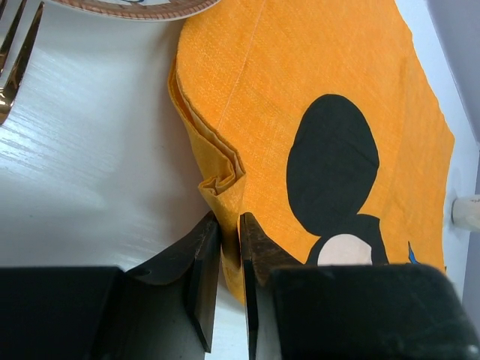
The gripper tips — how far from the orange placemat located at (299, 90)? In cm, please.
15.8
